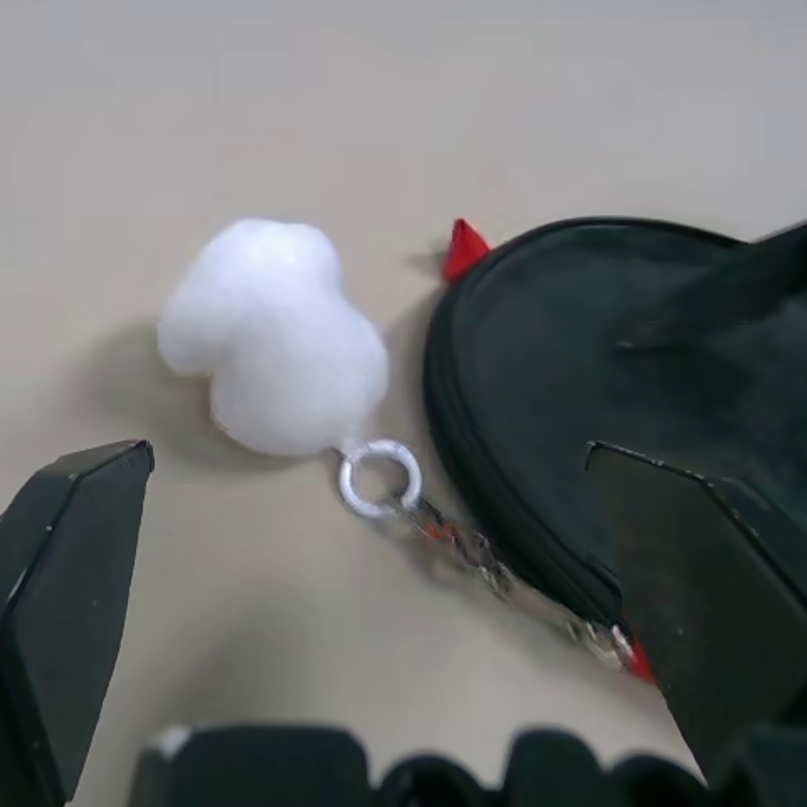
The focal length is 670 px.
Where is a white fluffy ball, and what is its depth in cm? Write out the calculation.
Pixel: (271, 357)
Opposite edges: (203, 247), (355, 434)
Apparent span = sqrt((355 - 203)**2 + (434 - 247)**2) = 241 px
True span ~ 6.2 cm
Depth = focal length * true span / apparent span = 670 * 6.2 / 241 = 17.2 cm
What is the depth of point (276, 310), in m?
0.16
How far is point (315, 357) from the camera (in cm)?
16.2
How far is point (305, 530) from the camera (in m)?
0.18
